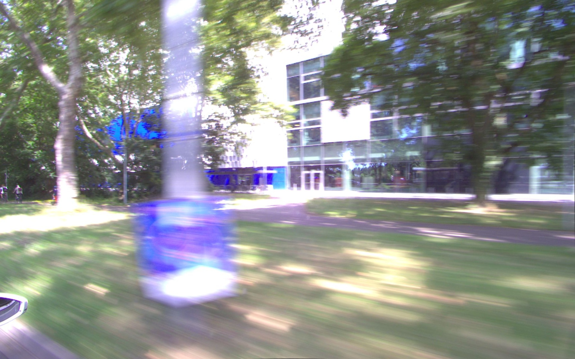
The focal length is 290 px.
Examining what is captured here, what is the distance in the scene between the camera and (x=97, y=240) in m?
6.56

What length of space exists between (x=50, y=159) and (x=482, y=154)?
148ft

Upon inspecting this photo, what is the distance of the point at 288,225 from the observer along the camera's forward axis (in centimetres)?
1003

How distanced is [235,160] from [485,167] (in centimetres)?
3039

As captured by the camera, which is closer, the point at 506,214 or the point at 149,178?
the point at 506,214

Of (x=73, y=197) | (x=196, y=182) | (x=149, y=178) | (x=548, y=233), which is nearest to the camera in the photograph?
(x=196, y=182)

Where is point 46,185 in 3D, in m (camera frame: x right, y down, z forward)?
(-31.82, -0.01, 38.69)

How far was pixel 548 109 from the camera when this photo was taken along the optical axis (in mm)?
14659

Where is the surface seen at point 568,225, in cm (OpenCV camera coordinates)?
(1002, 138, 1050)

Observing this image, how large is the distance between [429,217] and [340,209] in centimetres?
501

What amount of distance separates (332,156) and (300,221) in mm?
34646

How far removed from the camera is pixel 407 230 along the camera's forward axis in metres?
9.54

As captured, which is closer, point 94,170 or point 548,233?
point 548,233

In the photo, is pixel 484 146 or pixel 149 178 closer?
pixel 484 146

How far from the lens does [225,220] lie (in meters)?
2.59

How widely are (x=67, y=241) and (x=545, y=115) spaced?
2236 centimetres

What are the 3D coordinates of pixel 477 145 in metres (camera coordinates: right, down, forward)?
(10.50, -2.09, 16.30)

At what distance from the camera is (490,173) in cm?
1631

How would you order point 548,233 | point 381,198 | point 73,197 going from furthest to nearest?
point 381,198, point 73,197, point 548,233

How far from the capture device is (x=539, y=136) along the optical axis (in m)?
14.9

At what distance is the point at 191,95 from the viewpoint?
269 centimetres

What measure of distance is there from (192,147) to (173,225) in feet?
2.31

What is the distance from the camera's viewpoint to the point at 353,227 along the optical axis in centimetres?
1022
